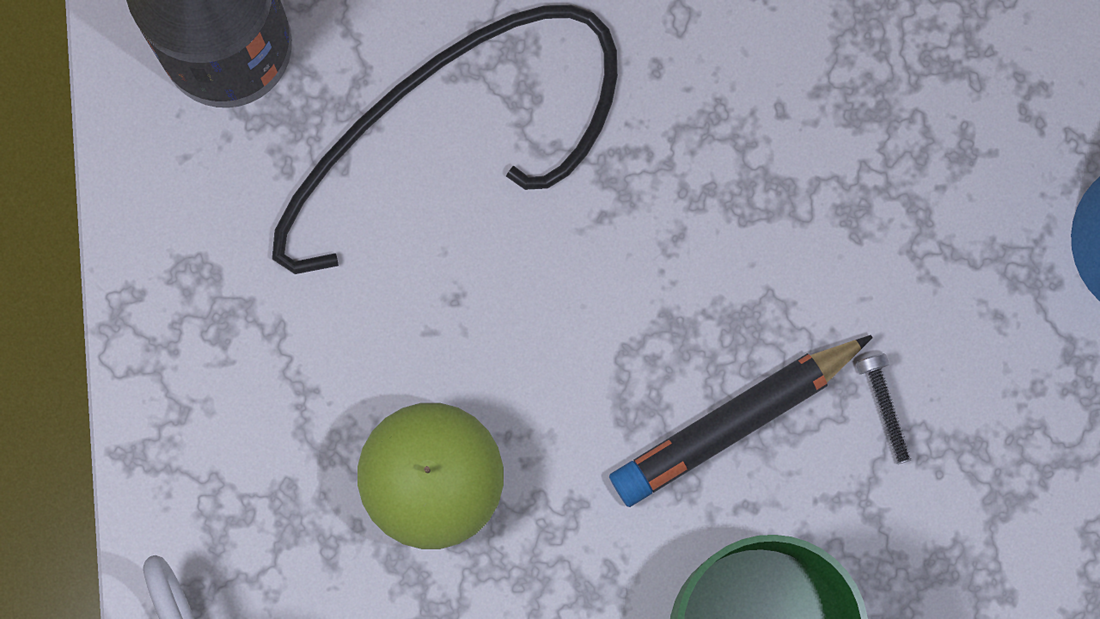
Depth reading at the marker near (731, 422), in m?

approx. 1.30 meters

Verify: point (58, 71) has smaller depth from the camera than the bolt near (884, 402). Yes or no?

no

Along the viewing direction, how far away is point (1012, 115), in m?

approx. 1.33 meters

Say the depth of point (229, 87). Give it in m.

approx. 1.29 meters

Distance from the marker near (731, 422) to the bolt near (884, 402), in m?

approx. 0.07 meters

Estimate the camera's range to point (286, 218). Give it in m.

approx. 1.32 meters

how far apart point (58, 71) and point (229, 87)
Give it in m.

approx. 0.88 meters

